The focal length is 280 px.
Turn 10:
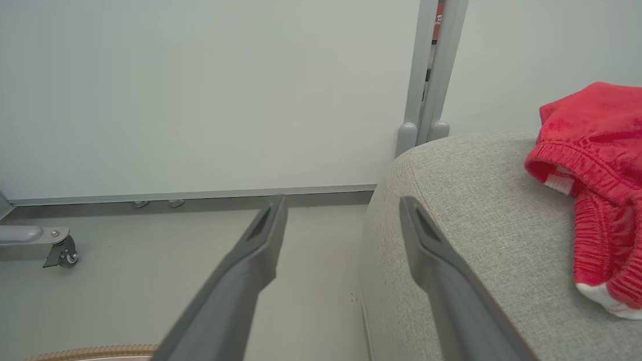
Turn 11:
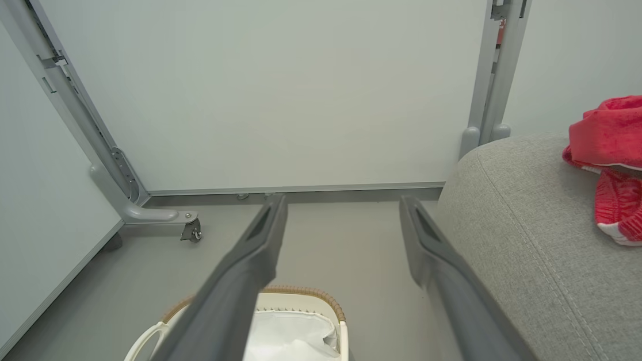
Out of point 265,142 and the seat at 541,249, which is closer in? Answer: The seat at 541,249
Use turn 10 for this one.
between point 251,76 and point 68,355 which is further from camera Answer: Point 251,76
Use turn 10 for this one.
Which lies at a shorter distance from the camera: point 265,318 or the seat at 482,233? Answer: The seat at 482,233
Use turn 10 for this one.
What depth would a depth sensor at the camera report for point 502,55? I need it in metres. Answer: Approximately 0.526 m
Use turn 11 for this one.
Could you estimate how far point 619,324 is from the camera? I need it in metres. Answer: Approximately 0.174 m
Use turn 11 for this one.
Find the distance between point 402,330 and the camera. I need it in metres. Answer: Approximately 0.520 m
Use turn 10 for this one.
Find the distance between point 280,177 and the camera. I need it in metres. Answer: Approximately 0.666 m
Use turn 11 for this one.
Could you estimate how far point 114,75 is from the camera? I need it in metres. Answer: Approximately 0.734 m
